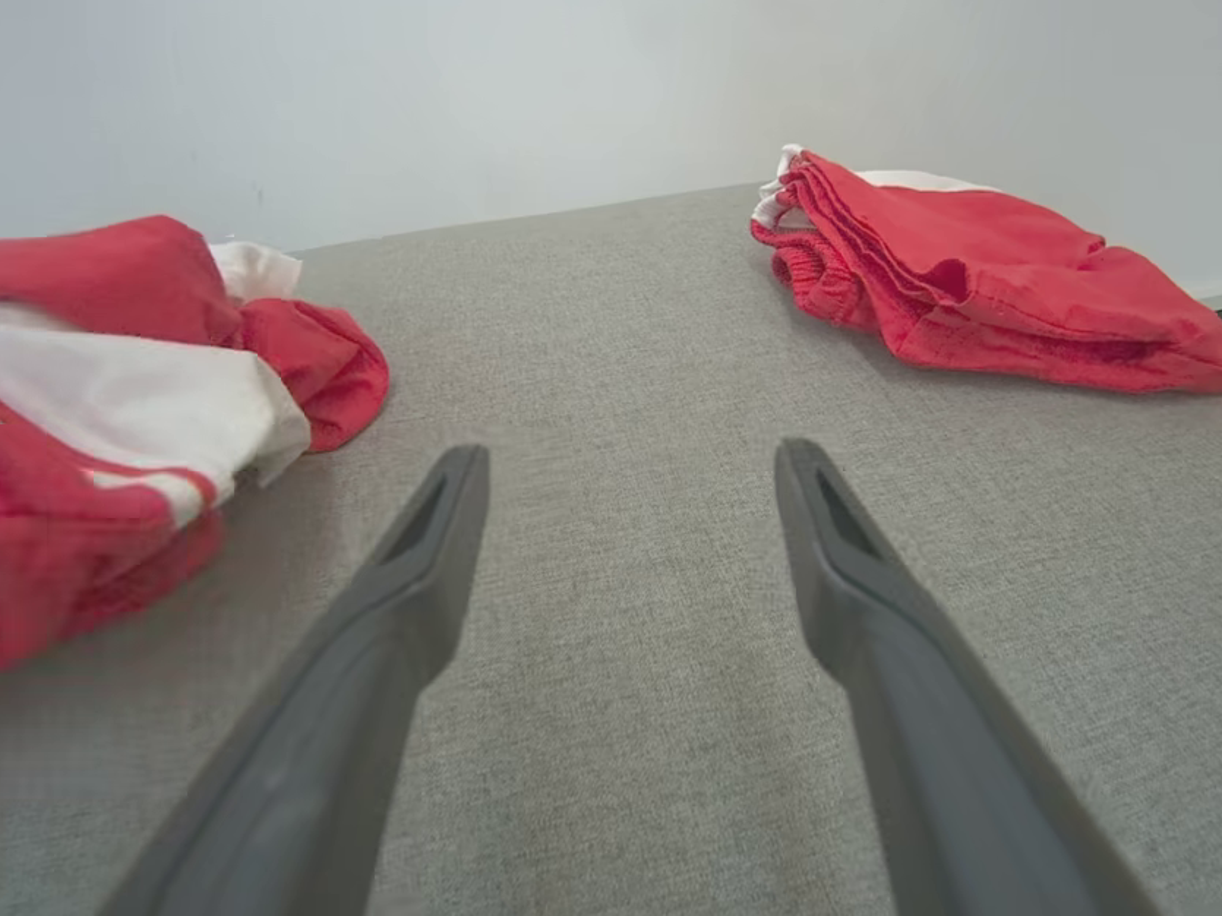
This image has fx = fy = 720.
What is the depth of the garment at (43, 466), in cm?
18.2
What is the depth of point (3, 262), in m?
0.172
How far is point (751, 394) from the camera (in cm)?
27.9
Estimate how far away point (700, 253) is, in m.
0.391
